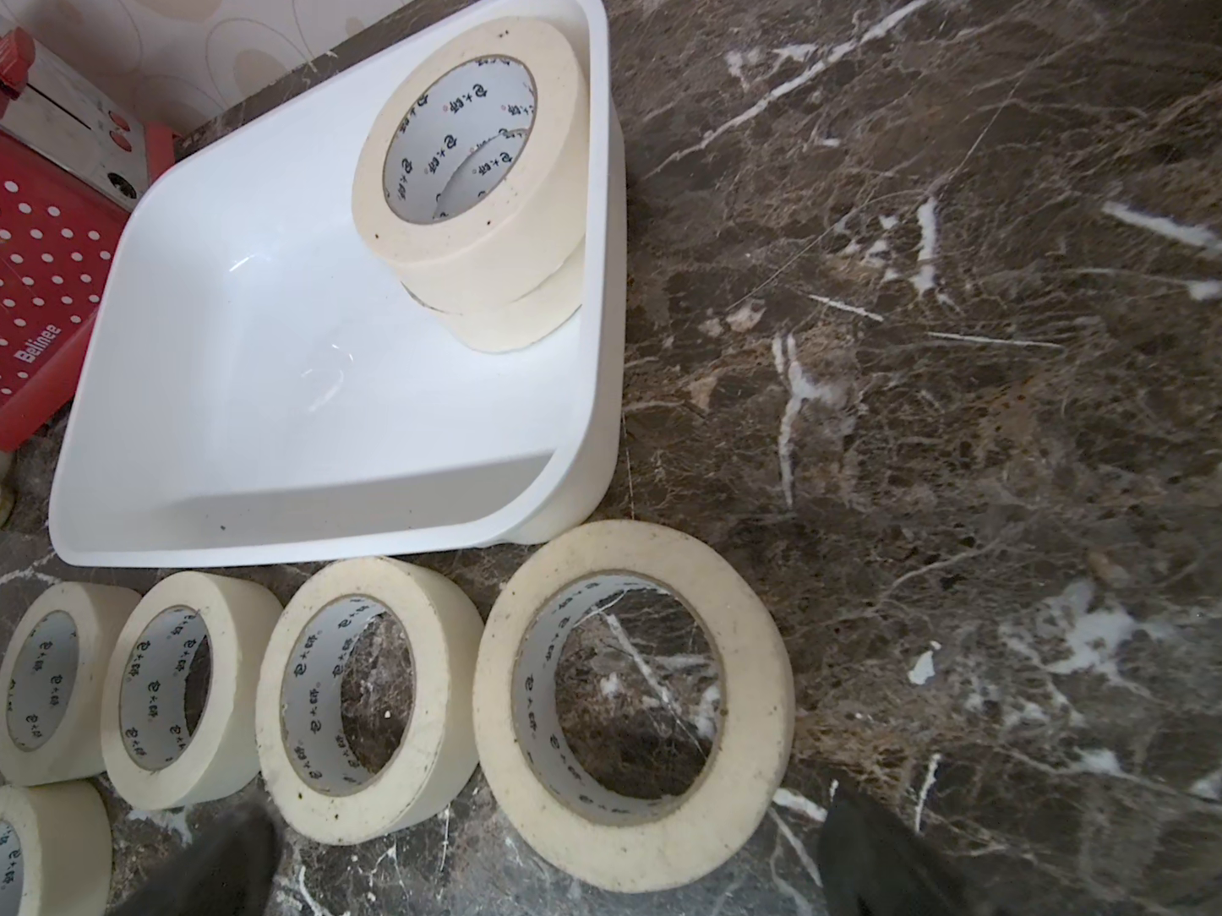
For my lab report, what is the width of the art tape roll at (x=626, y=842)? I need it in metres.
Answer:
0.115 metres
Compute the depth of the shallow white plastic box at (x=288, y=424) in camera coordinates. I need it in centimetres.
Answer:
36.7 centimetres
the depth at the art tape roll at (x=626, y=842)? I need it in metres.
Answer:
0.186 metres
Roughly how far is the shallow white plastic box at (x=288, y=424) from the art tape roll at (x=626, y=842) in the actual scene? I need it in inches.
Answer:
12.1 inches
